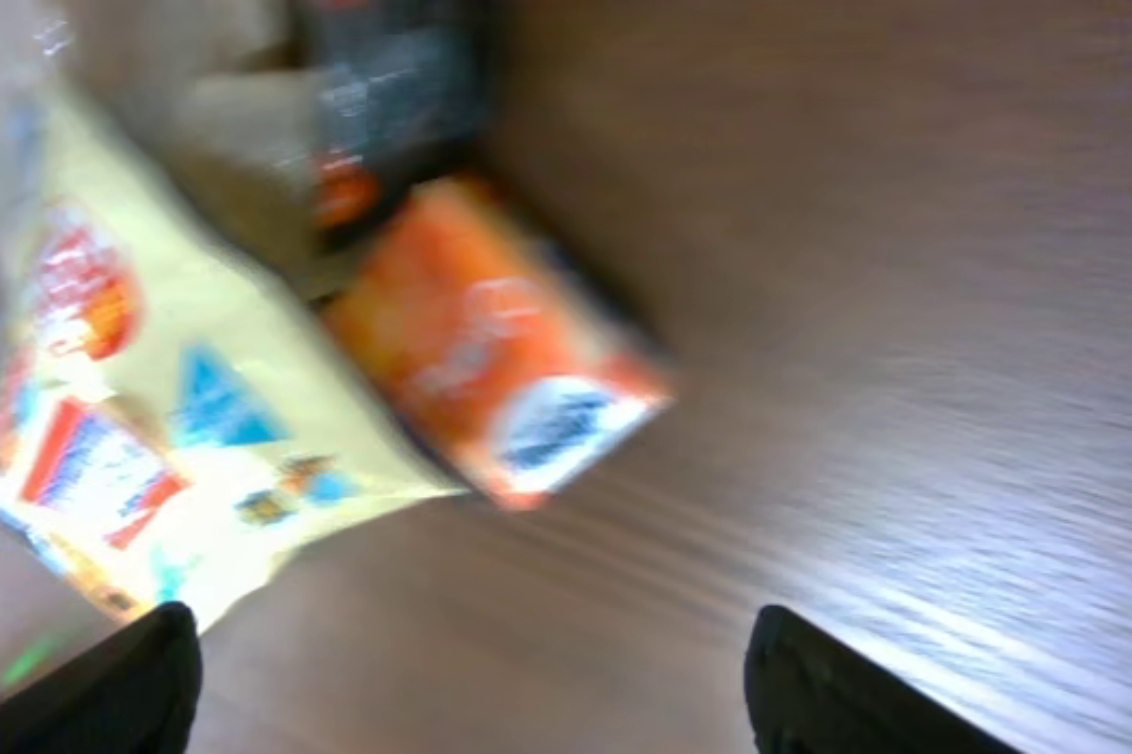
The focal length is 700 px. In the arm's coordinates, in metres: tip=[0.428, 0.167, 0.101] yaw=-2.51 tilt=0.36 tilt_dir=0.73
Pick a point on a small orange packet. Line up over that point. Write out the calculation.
Small orange packet: pixel (507, 369)
Where the gripper would land: (591, 388)
Gap right in the picture ≈ -0.020 m
Gap up in the picture ≈ 0.003 m
Picture right, in the arm's axes = (cos(yaw), sin(yaw)) = (cos(-2.51), sin(-2.51)) = (-0.807, -0.590)
Picture up, in the arm's axes = (-sin(yaw), cos(yaw)) = (0.590, -0.807)
Move = gap right × picture right + gap up × picture up = -0.020 × (-0.807, -0.590) + 0.003 × (0.590, -0.807) = (0.018, 0.009) m
New position = tip + move = (0.428, 0.167) + (0.018, 0.009) = (0.446, 0.176) m
Length of the move = √(0.018² + 0.009²) = 0.02012 m
Already lined up (within 0.02 m)? 0.02012 ≥ 0.02, so no
